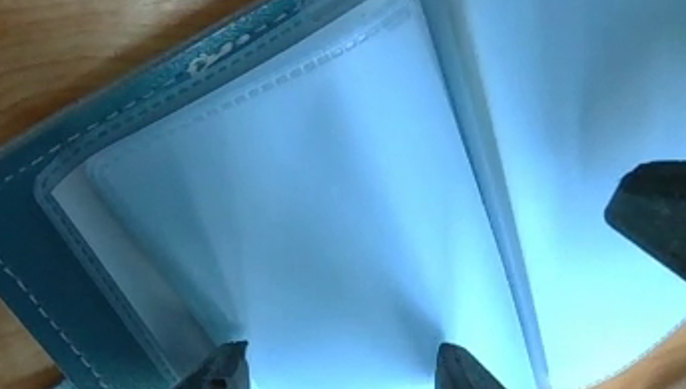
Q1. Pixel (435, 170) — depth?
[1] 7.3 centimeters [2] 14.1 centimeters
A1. [2] 14.1 centimeters

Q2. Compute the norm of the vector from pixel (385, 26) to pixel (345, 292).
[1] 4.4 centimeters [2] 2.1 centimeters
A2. [1] 4.4 centimeters

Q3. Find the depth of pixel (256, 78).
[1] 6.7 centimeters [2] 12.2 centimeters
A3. [2] 12.2 centimeters

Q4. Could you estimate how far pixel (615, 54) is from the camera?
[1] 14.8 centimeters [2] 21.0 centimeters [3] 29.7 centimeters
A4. [1] 14.8 centimeters

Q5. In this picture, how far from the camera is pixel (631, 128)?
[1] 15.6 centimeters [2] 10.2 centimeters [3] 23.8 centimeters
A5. [1] 15.6 centimeters

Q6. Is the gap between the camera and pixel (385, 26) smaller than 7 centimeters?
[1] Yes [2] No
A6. [2] No

